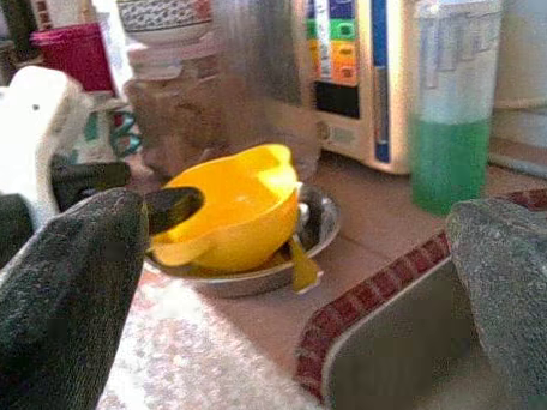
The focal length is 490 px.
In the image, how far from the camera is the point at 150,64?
1.552 feet

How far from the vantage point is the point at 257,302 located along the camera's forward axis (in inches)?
13.02

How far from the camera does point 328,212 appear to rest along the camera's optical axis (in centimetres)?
38.2

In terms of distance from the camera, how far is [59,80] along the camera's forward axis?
0.260 m

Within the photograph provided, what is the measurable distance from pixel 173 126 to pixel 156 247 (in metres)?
0.207

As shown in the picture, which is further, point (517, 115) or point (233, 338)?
point (517, 115)

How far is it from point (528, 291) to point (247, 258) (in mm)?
269

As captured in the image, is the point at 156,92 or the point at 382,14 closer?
the point at 382,14

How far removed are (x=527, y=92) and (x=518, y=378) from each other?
50.9 centimetres

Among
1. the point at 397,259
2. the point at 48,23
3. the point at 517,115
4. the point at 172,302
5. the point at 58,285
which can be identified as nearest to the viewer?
the point at 58,285

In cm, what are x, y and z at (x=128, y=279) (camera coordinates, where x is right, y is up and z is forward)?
(-2.8, -1.4, 9.2)

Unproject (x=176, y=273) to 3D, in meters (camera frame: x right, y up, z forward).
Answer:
(-0.067, -0.047, 0.330)

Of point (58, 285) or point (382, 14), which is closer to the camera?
point (58, 285)

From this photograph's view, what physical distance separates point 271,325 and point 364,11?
273mm

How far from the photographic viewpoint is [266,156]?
0.404 m

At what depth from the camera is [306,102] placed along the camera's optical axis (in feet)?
1.563

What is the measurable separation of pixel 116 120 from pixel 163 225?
0.246m

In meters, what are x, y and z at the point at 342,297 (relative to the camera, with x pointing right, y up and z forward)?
(0.047, -0.063, 0.333)

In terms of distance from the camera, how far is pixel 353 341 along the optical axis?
32.2cm

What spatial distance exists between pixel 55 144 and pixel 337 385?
22.5 cm

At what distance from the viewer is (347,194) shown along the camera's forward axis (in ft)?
1.507

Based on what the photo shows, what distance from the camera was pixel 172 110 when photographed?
0.479m

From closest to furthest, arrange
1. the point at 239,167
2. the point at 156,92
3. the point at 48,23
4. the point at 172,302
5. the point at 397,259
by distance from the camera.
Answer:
the point at 172,302
the point at 397,259
the point at 239,167
the point at 156,92
the point at 48,23
